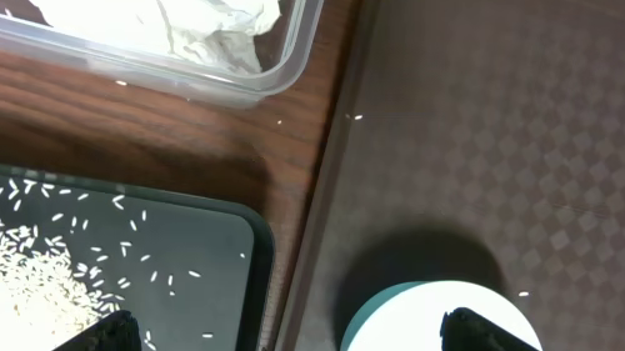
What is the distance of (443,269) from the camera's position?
0.27 meters

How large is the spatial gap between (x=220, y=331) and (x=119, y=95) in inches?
6.27

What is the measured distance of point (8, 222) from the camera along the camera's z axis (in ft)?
0.74

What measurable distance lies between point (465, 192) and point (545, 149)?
2.61 inches

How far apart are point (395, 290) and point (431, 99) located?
127 mm

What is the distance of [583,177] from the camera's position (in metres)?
0.29

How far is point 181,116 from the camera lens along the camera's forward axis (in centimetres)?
25.0

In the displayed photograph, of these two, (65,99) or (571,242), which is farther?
(571,242)

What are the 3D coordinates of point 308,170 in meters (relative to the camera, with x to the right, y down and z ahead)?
(-0.003, -0.003, 0.263)

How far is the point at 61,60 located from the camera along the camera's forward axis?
0.24 m

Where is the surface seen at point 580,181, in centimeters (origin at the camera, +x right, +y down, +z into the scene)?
(18.7, 0.5, 29.3)

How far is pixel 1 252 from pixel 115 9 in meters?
0.16

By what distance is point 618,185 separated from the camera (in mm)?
298

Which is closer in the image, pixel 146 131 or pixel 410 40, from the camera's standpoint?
pixel 146 131

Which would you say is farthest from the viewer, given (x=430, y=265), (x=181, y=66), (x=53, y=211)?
(x=430, y=265)

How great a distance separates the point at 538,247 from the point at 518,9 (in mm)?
165

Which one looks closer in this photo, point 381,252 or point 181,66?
point 181,66

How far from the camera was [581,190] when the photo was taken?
0.29 m

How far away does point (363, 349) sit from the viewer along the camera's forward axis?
0.26 m

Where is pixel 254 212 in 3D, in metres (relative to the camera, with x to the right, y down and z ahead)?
(-0.036, 0.023, 0.250)

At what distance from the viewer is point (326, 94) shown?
266mm

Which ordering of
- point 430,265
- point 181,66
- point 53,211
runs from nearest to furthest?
point 181,66 → point 53,211 → point 430,265

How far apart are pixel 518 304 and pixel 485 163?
0.325 ft
